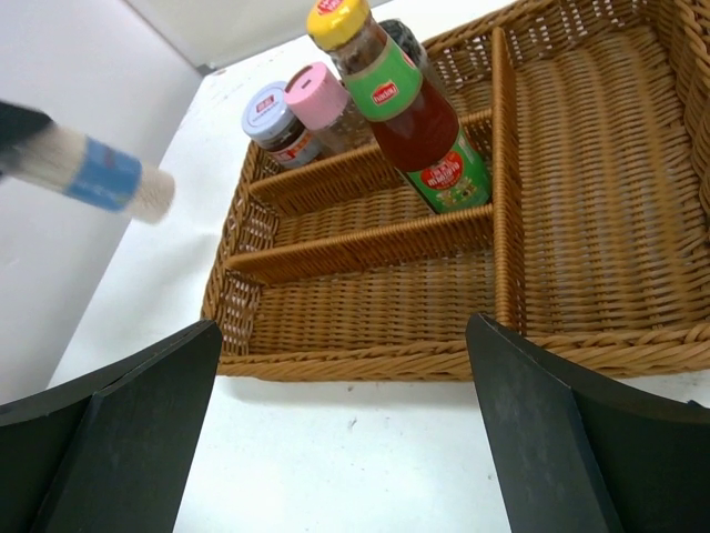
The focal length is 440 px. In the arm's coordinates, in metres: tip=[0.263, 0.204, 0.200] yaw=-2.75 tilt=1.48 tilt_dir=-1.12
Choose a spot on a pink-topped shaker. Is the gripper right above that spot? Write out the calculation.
Pink-topped shaker: at (316, 97)
Spot straight below the gripper: (503, 429)
Gap right in the picture: about -0.066 m
Gap up in the picture: about 0.245 m
Picture right, in the arm's axes = (cos(yaw), sin(yaw)) = (cos(-2.75), sin(-2.75)) = (-0.924, -0.382)
Picture up, in the arm's axes = (-sin(yaw), cos(yaw)) = (0.382, -0.924)
Move = gap right * picture right + gap up * picture up = -0.066 * (-0.924, -0.382) + 0.245 * (0.382, -0.924) = (0.155, -0.201) m
Target = tip + move = (0.263, 0.204) + (0.155, -0.201) = (0.418, 0.003) m
Length of the move = sqrt(0.155^2 + (-0.201)^2) = 0.254 m
Lined up (within 0.02 m)? 0.254 >= 0.02, so no
